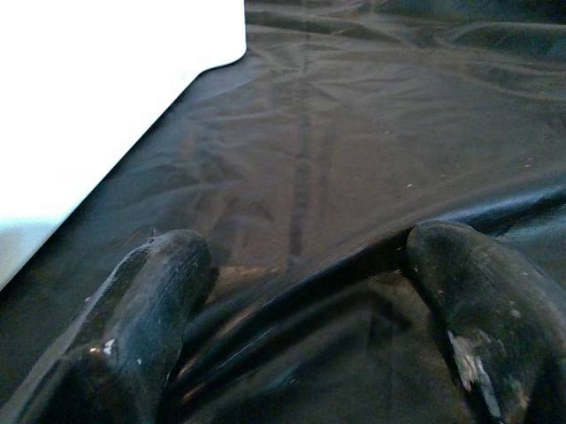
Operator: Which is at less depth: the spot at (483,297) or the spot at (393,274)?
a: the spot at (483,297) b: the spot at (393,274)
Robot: a
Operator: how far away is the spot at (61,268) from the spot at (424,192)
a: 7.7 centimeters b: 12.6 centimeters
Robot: b
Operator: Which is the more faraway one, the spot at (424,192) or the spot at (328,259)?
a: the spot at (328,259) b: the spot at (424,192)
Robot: b
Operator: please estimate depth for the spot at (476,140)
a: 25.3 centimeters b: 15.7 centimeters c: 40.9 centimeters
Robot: b
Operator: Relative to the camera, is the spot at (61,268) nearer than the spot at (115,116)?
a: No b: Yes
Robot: b
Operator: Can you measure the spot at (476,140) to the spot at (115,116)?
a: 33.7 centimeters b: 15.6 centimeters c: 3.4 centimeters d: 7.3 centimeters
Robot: b
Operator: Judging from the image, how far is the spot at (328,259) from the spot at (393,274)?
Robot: 1.9 centimeters.
